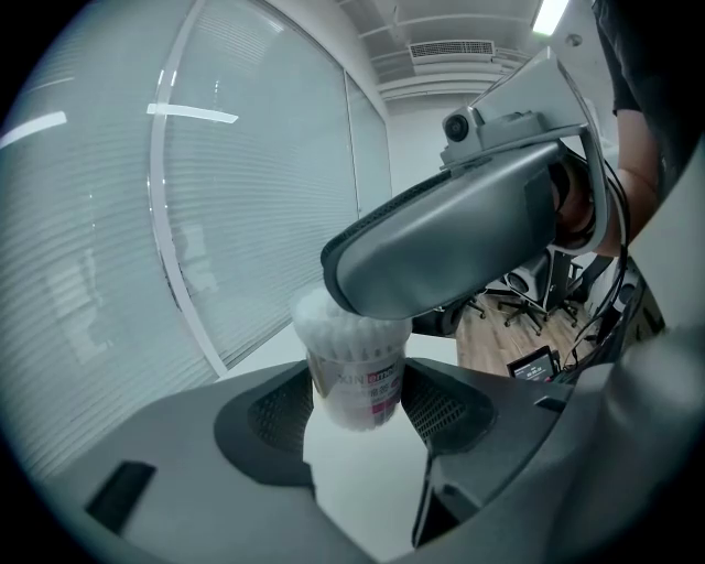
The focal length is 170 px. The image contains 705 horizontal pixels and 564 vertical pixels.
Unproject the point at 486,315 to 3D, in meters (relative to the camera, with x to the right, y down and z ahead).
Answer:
(1.560, 0.397, 1.618)

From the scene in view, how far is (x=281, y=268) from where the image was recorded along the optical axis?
0.609 m

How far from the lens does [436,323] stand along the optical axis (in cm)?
103.2

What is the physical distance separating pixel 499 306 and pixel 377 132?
2491mm

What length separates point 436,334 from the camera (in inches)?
40.61

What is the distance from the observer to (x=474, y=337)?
4.439ft

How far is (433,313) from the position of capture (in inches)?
43.95

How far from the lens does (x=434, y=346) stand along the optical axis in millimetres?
444

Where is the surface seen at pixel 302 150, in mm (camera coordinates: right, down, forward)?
(-223, -585, 610)

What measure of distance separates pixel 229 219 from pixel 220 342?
14.33 inches

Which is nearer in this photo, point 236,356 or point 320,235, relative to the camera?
point 236,356

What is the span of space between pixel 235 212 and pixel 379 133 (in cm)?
184.3

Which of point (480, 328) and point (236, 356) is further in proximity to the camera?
point (480, 328)

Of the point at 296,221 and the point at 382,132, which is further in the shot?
the point at 382,132

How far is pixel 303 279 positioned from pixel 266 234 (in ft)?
0.855

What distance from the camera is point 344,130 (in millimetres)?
862

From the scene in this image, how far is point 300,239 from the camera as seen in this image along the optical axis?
682 mm

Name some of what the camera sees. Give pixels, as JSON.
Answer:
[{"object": "clear plastic cotton swab container", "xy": [356, 375]}]
